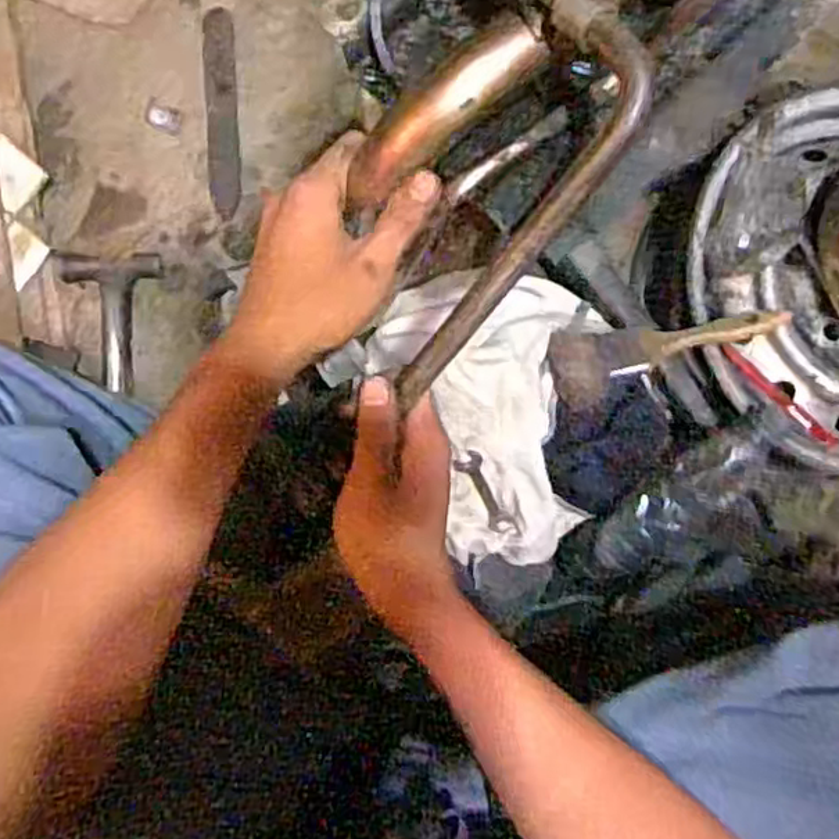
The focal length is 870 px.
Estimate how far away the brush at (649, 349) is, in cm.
74.2
